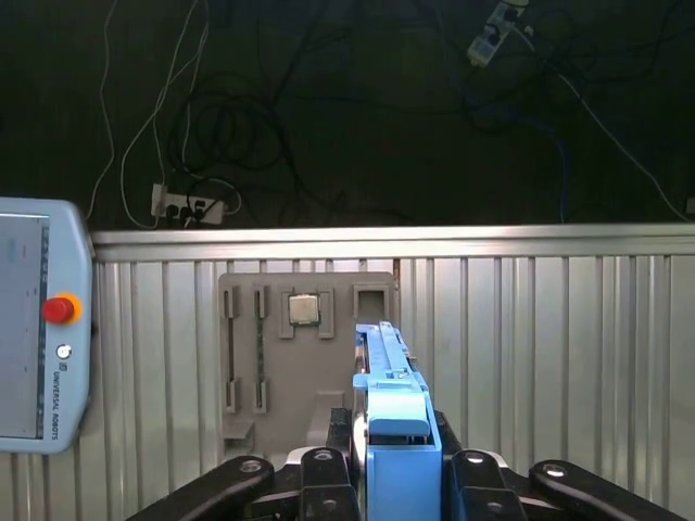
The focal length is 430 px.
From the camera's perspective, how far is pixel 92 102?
134.7 centimetres

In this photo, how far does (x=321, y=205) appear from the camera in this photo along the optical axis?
4.388 ft

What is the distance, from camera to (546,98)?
1311 mm

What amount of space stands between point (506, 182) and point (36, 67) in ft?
5.013

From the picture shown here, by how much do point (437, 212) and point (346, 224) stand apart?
0.927ft

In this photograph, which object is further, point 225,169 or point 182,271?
point 225,169

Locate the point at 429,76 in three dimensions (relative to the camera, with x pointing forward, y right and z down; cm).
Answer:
(131.1, 25.1, -58.3)

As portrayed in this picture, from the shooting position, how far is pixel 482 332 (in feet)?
1.678

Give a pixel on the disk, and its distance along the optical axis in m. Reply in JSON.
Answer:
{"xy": [397, 434], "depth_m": 0.120}

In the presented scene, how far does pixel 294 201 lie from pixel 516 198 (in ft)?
2.262

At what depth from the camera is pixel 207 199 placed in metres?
1.339

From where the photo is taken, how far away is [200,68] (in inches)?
52.27

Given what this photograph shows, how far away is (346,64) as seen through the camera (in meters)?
1.312

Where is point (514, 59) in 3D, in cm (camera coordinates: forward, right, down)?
(130.3, 51.0, -63.5)

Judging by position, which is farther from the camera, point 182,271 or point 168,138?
point 168,138

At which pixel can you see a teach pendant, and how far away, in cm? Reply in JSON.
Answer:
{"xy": [34, 327], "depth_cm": 49.1}

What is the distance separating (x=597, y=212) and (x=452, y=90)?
591mm

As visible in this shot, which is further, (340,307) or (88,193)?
(88,193)

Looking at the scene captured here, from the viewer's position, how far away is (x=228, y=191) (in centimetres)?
134.3
